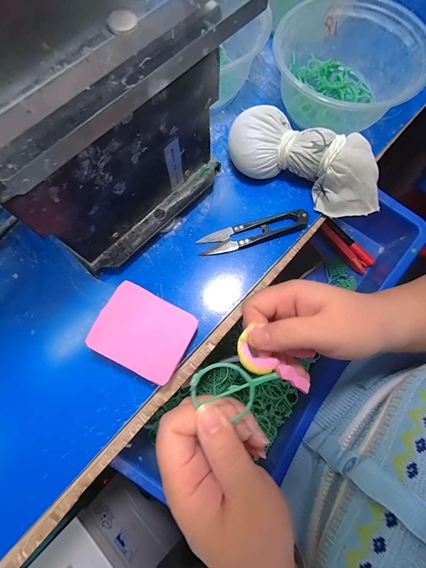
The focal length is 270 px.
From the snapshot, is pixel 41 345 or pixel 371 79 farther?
pixel 371 79

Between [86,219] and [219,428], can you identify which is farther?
[86,219]

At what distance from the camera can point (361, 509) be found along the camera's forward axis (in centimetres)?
17.3

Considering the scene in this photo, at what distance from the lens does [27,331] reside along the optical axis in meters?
0.229

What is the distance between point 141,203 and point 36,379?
6.63 inches

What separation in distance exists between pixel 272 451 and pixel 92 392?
0.218 metres

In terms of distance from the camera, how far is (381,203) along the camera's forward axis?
340 millimetres

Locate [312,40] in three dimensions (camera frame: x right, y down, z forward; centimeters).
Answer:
(10.4, -25.4, 27.9)

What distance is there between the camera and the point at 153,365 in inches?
8.07

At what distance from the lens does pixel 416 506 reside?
154mm

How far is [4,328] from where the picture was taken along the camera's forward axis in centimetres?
23.0

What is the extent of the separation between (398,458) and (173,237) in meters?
0.238

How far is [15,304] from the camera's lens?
0.774 ft

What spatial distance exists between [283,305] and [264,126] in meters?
0.157

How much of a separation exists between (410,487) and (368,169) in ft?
0.763

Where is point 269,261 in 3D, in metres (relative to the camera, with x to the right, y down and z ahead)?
(0.052, -0.021, 0.246)

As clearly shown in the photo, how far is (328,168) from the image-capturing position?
0.753 feet

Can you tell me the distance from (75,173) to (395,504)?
0.267m

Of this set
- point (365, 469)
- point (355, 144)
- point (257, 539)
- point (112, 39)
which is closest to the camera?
point (112, 39)

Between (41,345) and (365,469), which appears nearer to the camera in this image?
(365,469)

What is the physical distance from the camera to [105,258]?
232mm

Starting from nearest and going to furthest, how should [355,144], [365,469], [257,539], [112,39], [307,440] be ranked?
[112,39] → [257,539] → [365,469] → [355,144] → [307,440]

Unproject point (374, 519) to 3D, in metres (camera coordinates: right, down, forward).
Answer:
(0.100, 0.146, 0.166)
